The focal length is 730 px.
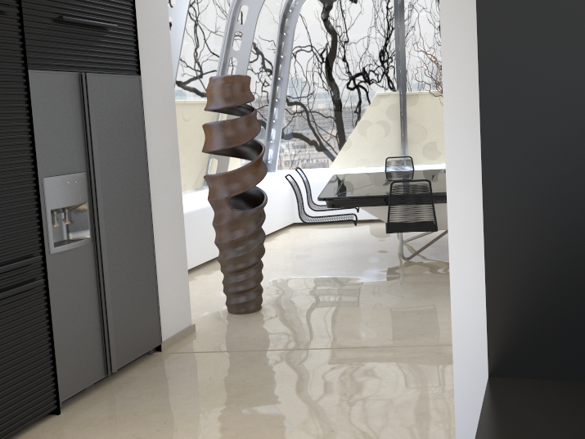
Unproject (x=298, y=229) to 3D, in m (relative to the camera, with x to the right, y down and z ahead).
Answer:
(0.08, 0.13, 9.63)

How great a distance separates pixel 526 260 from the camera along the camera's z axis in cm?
164

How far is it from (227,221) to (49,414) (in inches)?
79.3

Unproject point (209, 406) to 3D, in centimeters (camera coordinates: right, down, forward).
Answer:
(-44, 98, 388)

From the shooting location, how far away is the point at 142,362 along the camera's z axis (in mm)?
4673

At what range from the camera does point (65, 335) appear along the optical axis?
13.0ft

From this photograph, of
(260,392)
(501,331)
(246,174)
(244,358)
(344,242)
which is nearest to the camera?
(501,331)

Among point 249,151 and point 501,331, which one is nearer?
point 501,331

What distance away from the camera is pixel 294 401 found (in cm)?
387

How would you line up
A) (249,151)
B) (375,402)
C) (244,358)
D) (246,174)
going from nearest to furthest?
(375,402), (244,358), (246,174), (249,151)

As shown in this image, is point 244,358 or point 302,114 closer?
point 244,358

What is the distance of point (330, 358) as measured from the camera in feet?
14.8

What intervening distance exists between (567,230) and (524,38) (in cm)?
44

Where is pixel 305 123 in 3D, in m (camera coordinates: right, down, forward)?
(0.18, -1.34, 10.07)

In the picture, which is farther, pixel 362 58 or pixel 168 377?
pixel 362 58

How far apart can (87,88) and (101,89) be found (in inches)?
5.5

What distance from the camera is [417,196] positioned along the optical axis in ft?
20.0

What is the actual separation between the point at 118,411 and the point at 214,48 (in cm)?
499

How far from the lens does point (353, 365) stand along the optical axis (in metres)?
4.35

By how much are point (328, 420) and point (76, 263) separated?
1612 millimetres

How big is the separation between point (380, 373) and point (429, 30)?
20.7 ft

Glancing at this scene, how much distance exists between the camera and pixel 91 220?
4.15m

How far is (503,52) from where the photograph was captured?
1591 millimetres
